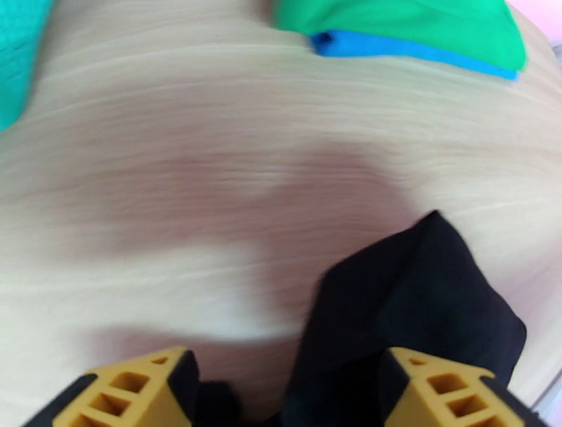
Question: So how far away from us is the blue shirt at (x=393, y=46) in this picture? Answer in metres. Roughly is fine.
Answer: roughly 0.16 m

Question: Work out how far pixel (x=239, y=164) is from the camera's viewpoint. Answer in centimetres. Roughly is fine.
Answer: roughly 15 cm

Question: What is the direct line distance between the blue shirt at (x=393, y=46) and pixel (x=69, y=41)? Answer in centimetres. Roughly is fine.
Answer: roughly 22 cm

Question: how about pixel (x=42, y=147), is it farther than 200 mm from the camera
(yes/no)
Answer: no

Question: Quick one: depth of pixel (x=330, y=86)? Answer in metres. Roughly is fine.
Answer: roughly 0.17 m

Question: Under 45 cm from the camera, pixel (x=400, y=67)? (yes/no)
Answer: yes

